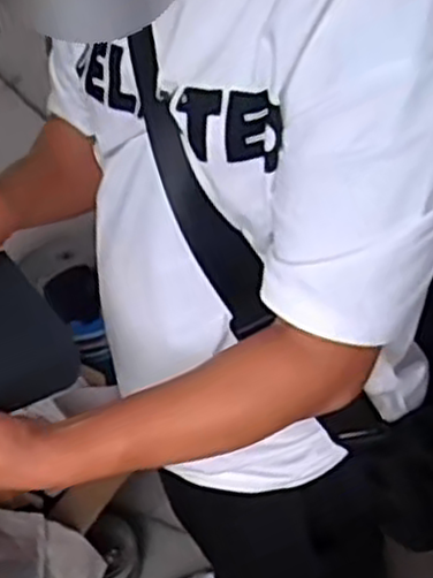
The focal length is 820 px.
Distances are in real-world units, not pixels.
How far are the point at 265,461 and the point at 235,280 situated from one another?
0.21 metres

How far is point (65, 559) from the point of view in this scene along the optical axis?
4.283 feet

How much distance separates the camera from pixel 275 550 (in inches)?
41.58

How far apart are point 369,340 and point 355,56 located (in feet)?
0.55

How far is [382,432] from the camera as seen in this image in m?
0.71

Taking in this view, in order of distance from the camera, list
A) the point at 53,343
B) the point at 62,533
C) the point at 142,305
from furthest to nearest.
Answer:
the point at 62,533
the point at 142,305
the point at 53,343

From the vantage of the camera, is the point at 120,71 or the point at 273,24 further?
the point at 120,71

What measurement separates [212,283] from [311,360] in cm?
13.3

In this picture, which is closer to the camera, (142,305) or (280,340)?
(280,340)

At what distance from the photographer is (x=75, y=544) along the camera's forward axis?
4.394 feet

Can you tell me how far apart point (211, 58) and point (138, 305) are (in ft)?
0.77

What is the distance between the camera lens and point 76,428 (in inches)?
20.94

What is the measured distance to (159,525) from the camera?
5.365 feet

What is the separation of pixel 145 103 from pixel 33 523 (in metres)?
0.88

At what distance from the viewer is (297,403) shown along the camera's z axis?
1.820 feet

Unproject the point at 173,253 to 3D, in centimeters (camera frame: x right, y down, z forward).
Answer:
(-3.4, -2.7, 65.9)

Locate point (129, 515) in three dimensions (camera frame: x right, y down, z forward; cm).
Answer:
(-17.8, 46.4, 165.0)

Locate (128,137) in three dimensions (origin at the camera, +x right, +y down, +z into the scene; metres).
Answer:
(-0.070, -0.118, 0.668)

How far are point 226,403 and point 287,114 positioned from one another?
185 mm

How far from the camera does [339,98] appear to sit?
498 millimetres

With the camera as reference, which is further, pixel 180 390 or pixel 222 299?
pixel 222 299

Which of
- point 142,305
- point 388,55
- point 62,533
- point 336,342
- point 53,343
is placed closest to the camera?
point 388,55

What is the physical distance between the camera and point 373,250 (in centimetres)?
51.6
